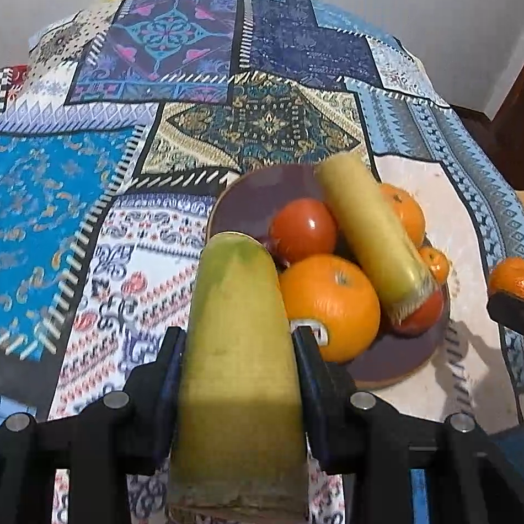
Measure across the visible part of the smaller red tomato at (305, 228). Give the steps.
Physical size: about 4.3 cm
Opposite edges: (269, 238), (334, 220)
Size in the image = sqrt((334 - 269)^2 + (238 - 220)^2) = 67 px
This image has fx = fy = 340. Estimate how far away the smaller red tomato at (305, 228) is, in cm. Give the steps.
Depth = focal length * physical size / size in the image = 340 * 4.3 / 67 = 21.8 cm
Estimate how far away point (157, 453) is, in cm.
6.5
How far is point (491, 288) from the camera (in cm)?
15.8
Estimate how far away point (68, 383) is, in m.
0.16
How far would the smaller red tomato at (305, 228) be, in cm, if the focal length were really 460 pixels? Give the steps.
Depth = focal length * physical size / size in the image = 460 * 4.3 / 67 = 29.5 cm
